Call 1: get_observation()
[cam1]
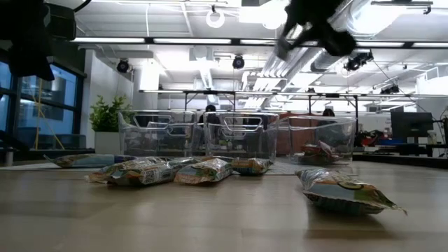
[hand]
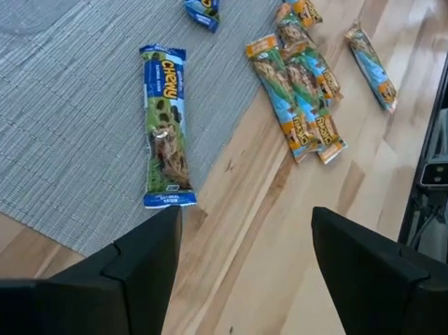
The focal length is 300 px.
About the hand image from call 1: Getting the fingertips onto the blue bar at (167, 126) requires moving 54 millimeters to the left, 8 millimeters up and 133 millimeters forward.
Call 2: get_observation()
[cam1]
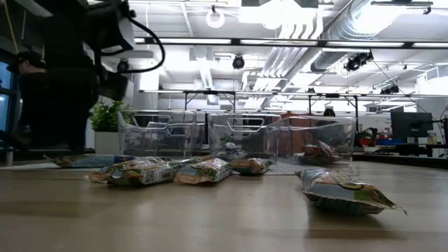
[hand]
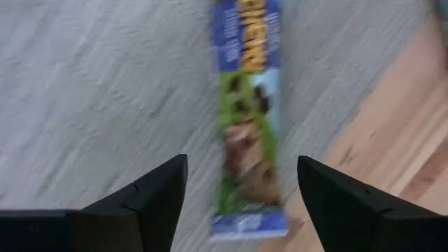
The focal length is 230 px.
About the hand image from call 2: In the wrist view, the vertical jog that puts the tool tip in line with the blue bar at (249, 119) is 23 millimeters up.
